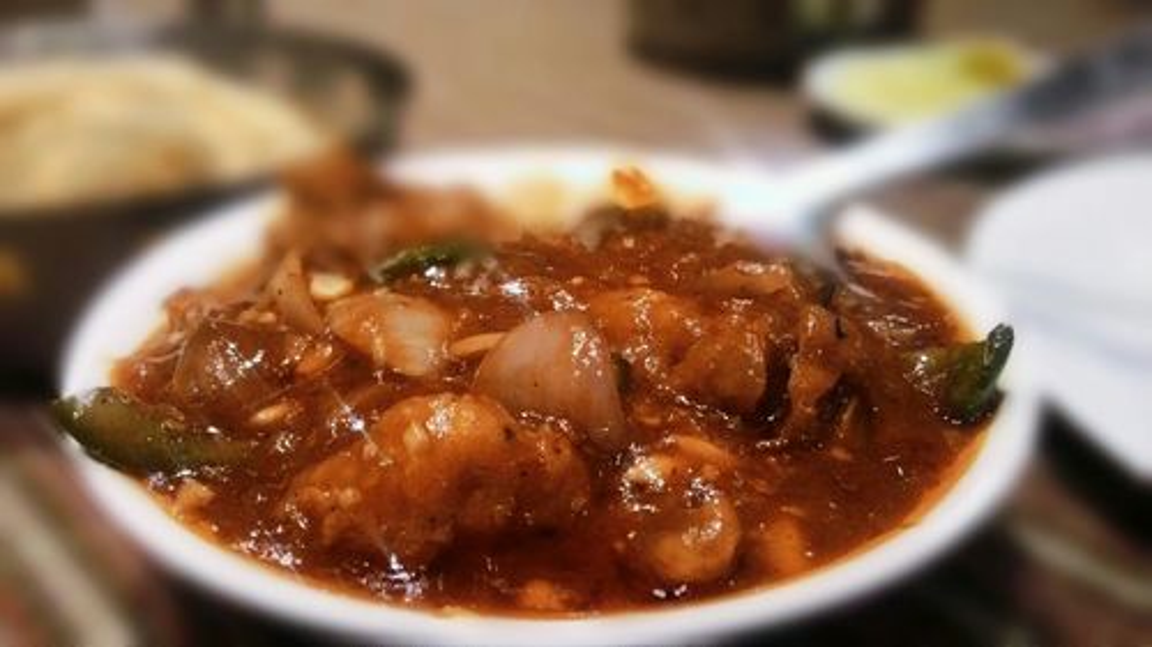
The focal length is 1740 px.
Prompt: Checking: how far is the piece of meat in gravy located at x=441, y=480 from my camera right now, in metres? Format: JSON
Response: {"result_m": 0.269}

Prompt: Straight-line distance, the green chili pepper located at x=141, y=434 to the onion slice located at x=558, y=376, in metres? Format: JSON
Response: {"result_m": 0.067}

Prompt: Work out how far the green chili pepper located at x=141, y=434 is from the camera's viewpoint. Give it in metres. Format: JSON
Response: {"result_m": 0.276}

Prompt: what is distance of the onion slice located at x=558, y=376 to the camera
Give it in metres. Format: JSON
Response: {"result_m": 0.268}

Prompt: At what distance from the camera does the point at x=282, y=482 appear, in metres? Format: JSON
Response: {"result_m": 0.281}

